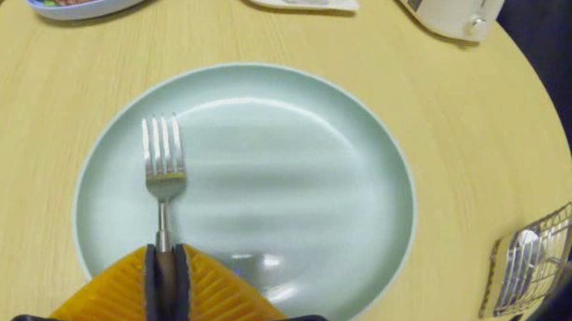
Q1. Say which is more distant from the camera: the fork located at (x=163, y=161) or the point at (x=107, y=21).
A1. the point at (x=107, y=21)

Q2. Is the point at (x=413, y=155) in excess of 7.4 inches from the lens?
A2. yes

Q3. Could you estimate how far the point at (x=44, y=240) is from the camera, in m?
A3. 0.147 metres

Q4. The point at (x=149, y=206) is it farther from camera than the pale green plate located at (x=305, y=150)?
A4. no

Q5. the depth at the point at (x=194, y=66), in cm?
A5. 24.1 centimetres

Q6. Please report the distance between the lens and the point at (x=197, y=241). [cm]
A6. 17.3 centimetres

